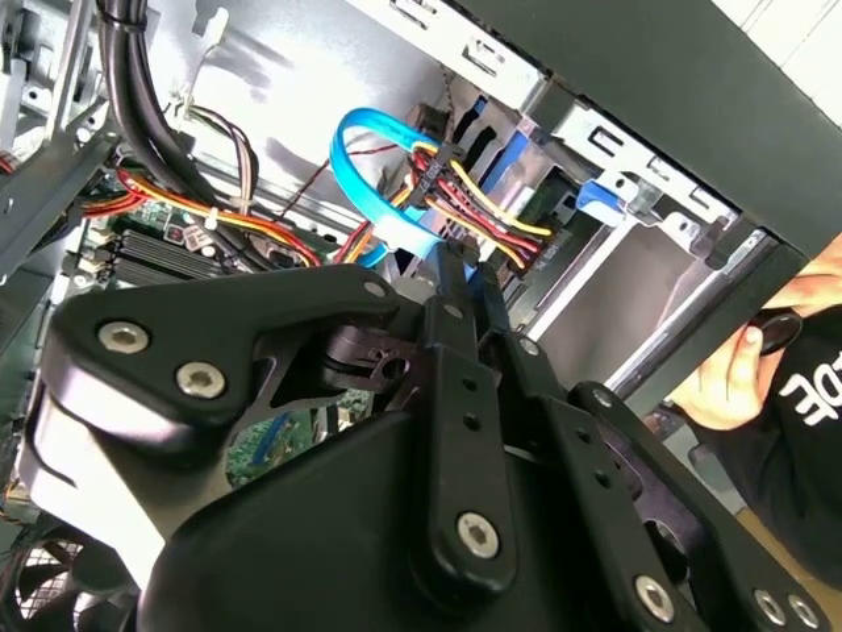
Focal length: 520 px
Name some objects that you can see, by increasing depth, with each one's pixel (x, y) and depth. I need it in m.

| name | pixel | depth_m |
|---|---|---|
| blue flat cable | [391, 225] | 0.168 |
| black cable bundle | [140, 117] | 0.172 |
| red and yellow wire | [461, 173] | 0.174 |
| red and yellow wire | [471, 221] | 0.180 |
| red and yellow wire | [140, 190] | 0.259 |
| blue flat cable | [370, 260] | 0.284 |
| black cooling fan | [65, 579] | 0.325 |
| green circuit board | [257, 450] | 0.426 |

